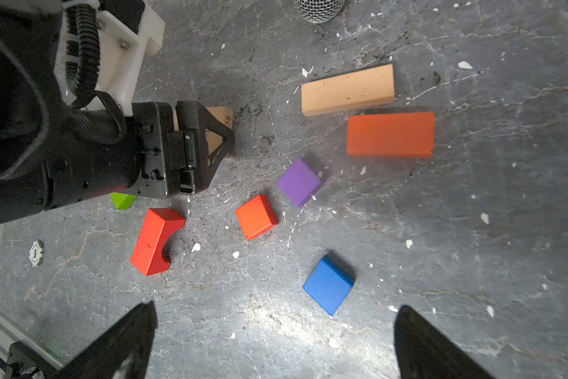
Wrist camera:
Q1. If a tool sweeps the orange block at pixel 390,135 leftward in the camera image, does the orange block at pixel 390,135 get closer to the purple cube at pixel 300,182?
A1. yes

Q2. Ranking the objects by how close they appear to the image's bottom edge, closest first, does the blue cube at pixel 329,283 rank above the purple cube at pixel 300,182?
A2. yes

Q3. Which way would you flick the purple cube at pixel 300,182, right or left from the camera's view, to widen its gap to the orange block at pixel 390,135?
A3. left

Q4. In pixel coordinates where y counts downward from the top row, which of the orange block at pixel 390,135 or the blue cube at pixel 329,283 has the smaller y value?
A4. the orange block

